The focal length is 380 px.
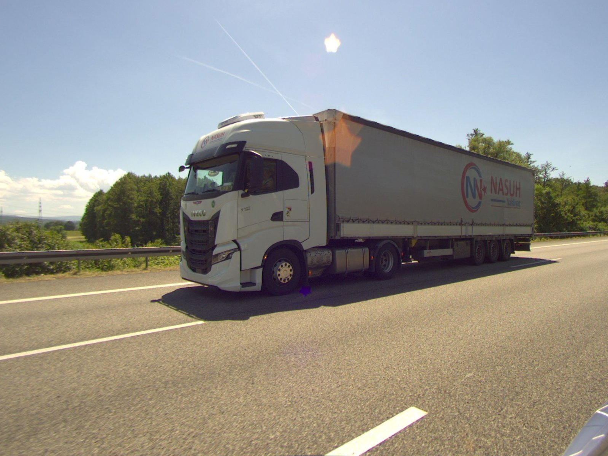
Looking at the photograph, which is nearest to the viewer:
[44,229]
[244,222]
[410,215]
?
[244,222]

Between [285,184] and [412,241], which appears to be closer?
[285,184]

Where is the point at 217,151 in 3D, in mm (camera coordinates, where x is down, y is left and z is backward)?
(-1794, 2089, -9102)

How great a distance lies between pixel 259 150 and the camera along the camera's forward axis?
25.4 ft

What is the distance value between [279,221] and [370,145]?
11.6ft

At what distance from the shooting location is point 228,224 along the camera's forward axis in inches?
323

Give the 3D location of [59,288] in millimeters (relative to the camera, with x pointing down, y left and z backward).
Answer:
(1339, 5639, -8722)

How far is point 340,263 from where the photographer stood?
31.5 feet

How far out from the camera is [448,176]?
1242 cm

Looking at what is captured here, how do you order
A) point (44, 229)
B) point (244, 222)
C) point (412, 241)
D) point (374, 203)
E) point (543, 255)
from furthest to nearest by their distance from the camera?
point (543, 255)
point (44, 229)
point (412, 241)
point (374, 203)
point (244, 222)

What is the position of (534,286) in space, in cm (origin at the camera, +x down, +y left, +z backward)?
(132, -544, -889)

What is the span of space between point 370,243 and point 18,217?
1254 centimetres

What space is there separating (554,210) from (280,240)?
47509 millimetres

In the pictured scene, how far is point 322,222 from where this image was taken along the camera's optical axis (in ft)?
28.7

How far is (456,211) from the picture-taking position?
12.9 m

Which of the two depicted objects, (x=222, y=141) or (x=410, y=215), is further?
(x=410, y=215)

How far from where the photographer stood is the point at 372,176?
32.4ft

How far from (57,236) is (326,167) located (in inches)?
431

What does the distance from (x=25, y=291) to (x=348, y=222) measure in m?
7.44

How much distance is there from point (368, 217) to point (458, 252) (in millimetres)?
5055

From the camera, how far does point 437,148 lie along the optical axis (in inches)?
477

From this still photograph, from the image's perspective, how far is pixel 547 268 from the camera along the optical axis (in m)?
12.5

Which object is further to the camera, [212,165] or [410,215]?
[410,215]
